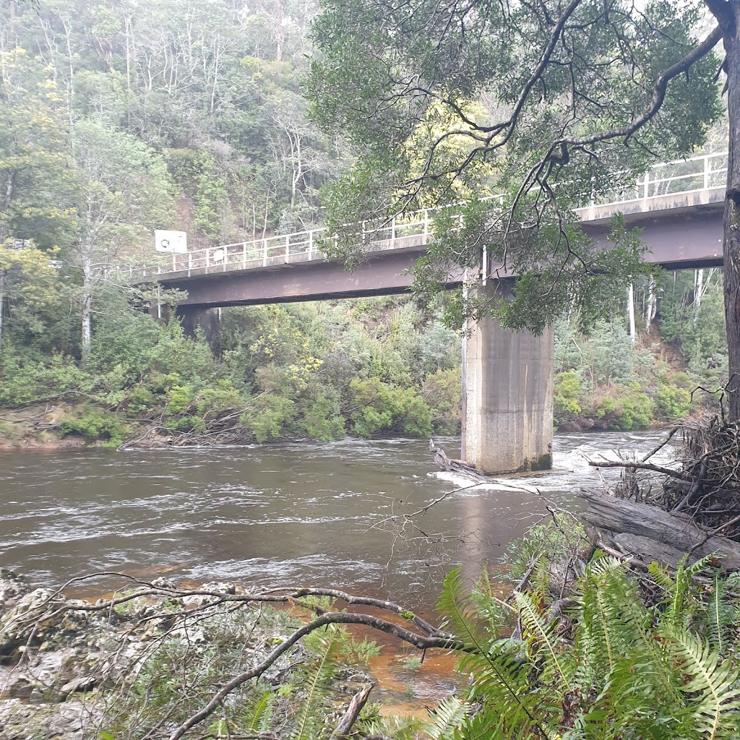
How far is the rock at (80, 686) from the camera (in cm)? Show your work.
Edges: (60, 688), (95, 682)
Physical size ~ 26.0 cm
Size in pixels = sqrt((95 - 60)**2 + (688 - 682)**2) = 36 px
Focal length ~ 660 px
Depth = focal length * physical size / size in pixels = 660 * 26.0 / 36 = 476.7 cm
